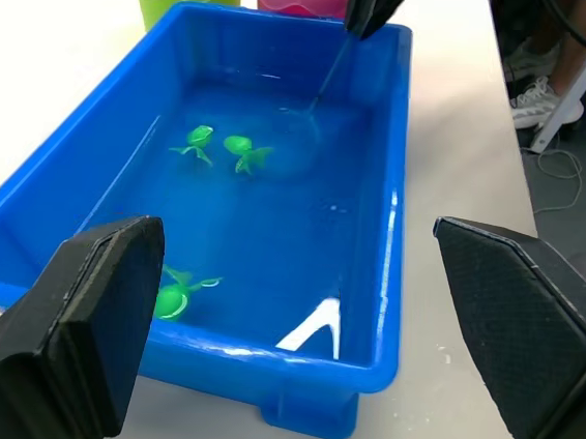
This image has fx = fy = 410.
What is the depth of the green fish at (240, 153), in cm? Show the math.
Physical span ~ 3.2 cm
Edge pixels: (226, 148), (263, 163)
Apparent span = sqrt((263 - 226)**2 + (163 - 148)**2) = 40 px
Depth = focal length * physical span / apparent span = 410 * 3.2 / 40 = 32.8 cm
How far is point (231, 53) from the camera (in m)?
0.337
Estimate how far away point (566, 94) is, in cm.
120.6
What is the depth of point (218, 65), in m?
0.347
